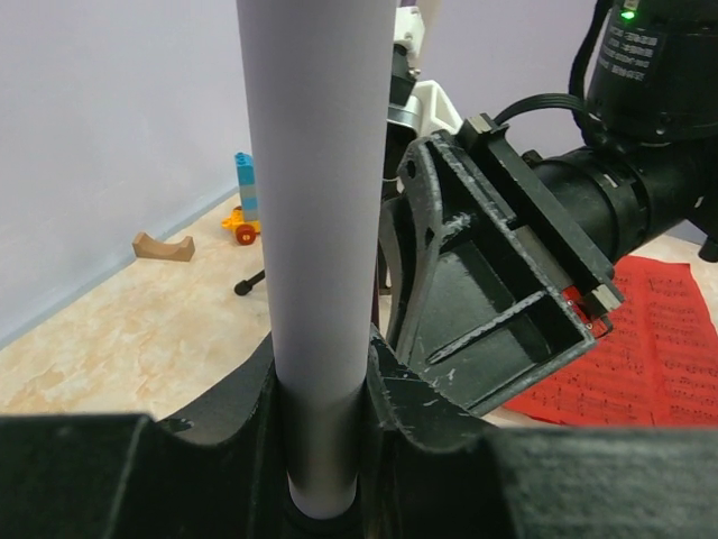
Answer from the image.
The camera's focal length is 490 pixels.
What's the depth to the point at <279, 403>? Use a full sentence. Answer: The depth of the point at <279, 403> is 4.0 inches.
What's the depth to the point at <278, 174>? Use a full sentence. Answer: The depth of the point at <278, 174> is 2.6 inches.
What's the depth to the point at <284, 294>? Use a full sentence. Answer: The depth of the point at <284, 294> is 3.2 inches.
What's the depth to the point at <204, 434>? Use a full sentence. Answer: The depth of the point at <204, 434> is 2.6 inches.
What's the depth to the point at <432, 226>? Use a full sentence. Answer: The depth of the point at <432, 226> is 7.4 inches.
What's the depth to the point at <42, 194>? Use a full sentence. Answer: The depth of the point at <42, 194> is 20.7 inches.
